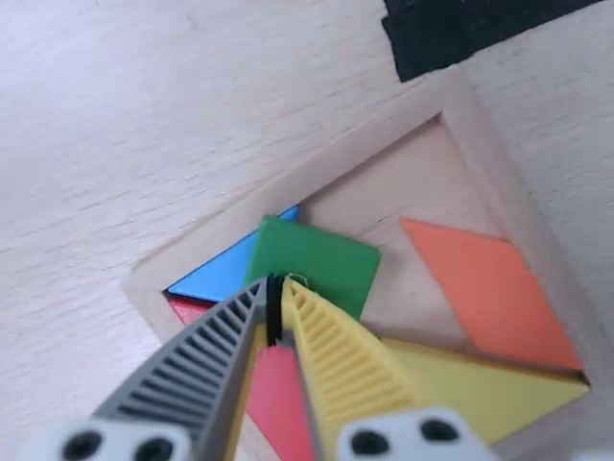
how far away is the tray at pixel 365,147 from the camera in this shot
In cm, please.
About 13.2 cm.
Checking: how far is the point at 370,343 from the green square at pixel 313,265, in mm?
About 39 mm.
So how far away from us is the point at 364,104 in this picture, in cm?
About 13.1 cm.
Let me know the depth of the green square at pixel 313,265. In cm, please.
About 13.1 cm.
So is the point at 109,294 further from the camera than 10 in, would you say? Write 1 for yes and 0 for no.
0
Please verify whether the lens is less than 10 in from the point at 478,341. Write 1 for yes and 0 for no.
1
